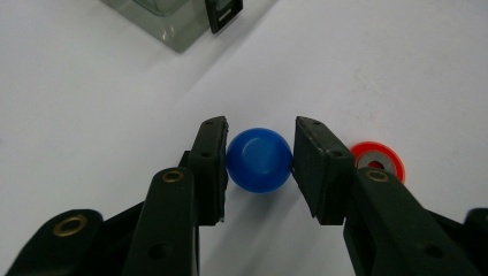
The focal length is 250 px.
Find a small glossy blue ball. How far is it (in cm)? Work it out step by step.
Pixel: (258, 159)
Edge pixels: (259, 128), (259, 192)
Size in pixels = 192 − 128 = 64 px
True size ≈ 2.5 cm
Distance from the camera = focal length × true size / size in pixels = 250 × 2.5 / 64 = 9.8 cm
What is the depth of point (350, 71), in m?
0.149
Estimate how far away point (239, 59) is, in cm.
15.4
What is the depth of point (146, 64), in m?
0.155
